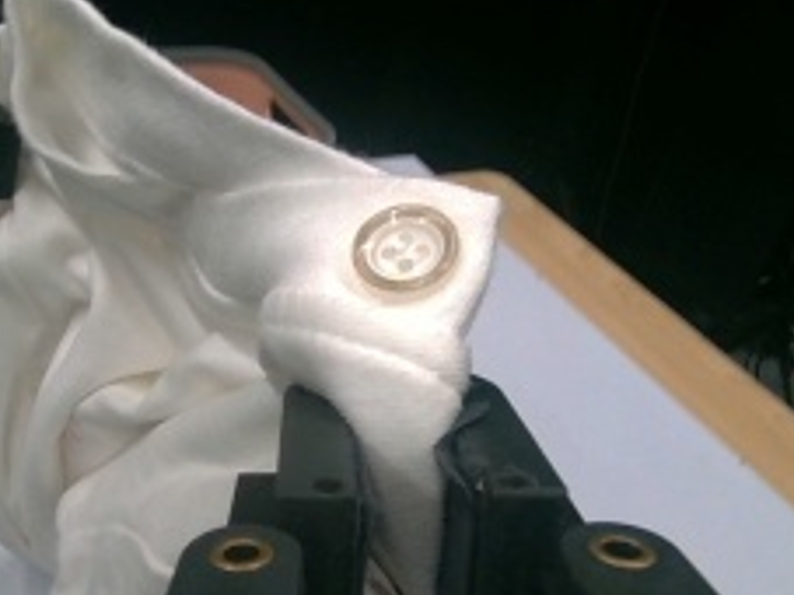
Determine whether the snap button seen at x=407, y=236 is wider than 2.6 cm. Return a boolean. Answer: false
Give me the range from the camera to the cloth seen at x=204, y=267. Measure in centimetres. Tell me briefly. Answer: In this image, the depth of the cloth seen at x=204, y=267 is roughly 14.5 cm.
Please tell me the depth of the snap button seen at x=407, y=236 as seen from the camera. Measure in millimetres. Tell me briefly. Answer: The z-distance from the camera to the snap button seen at x=407, y=236 is 100 mm.
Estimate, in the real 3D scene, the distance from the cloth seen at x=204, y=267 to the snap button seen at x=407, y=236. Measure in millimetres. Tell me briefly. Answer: Straight-line distance, the cloth seen at x=204, y=267 to the snap button seen at x=407, y=236: 56 mm.
